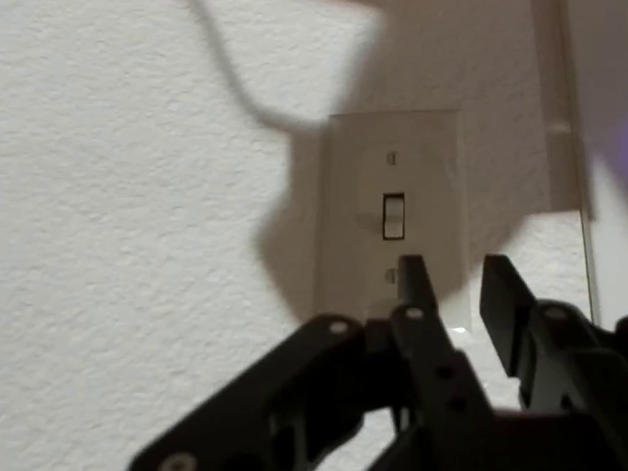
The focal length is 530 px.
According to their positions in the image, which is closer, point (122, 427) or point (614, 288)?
point (614, 288)

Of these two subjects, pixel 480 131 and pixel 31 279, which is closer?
pixel 480 131

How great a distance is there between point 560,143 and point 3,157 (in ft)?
0.985

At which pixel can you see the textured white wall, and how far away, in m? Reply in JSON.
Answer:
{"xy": [109, 261], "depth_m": 0.276}

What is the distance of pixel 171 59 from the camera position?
0.309 m

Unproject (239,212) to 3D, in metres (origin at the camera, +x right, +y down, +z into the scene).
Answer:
(-0.037, -0.012, 0.269)

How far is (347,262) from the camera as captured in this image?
24.7 centimetres

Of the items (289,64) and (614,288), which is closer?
(614,288)

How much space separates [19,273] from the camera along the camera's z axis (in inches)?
11.21

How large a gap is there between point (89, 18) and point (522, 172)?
270 millimetres

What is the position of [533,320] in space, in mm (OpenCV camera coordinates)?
(53, 20, 123)

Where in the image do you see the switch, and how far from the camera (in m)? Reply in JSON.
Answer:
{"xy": [394, 216], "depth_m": 0.248}

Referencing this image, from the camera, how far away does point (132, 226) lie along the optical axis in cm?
28.0

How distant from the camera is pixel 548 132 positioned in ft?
0.818

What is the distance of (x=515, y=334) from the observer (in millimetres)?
134

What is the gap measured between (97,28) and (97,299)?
0.168 metres

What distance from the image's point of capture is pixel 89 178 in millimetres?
295

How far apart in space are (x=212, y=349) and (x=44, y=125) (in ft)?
0.552

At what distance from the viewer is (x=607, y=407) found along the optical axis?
0.085 meters
